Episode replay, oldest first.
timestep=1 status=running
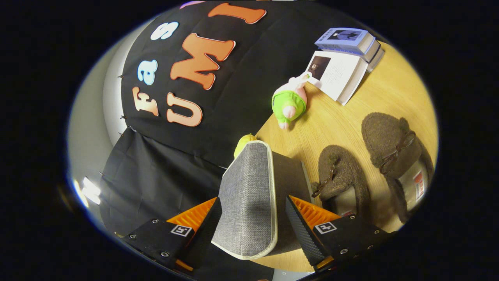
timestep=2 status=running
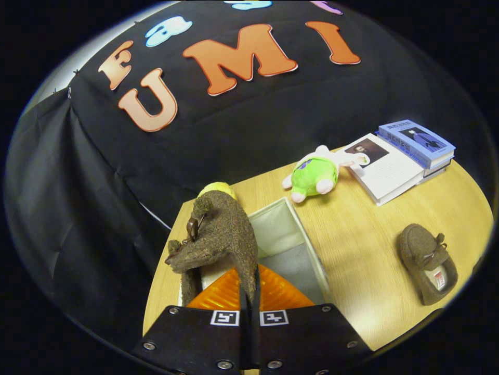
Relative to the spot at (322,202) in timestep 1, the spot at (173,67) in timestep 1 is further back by thirty centimetres.
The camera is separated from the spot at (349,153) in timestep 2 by thirty-seven centimetres.
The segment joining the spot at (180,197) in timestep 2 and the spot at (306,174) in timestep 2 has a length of seventy-three centimetres.
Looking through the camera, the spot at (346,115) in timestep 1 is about twenty-four centimetres away.
